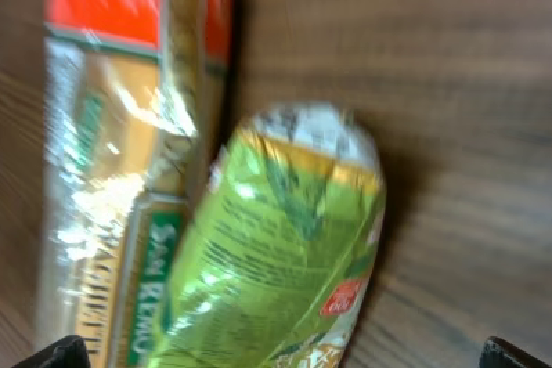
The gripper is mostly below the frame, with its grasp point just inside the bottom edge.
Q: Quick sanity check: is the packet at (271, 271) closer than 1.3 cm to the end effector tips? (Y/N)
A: N.
